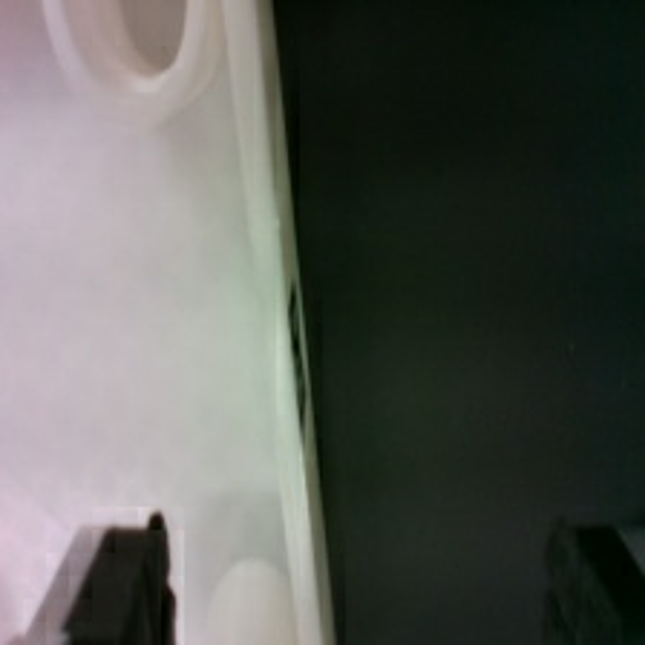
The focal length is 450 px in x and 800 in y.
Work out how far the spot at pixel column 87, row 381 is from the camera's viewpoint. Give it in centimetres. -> Roughly 13.7 centimetres.
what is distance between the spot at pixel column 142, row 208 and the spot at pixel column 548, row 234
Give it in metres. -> Roughly 0.115 metres.
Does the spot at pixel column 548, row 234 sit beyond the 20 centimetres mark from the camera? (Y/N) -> N.
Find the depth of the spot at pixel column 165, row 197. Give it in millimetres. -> Roughly 126 millimetres.
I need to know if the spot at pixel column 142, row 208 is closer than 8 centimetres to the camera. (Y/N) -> N.
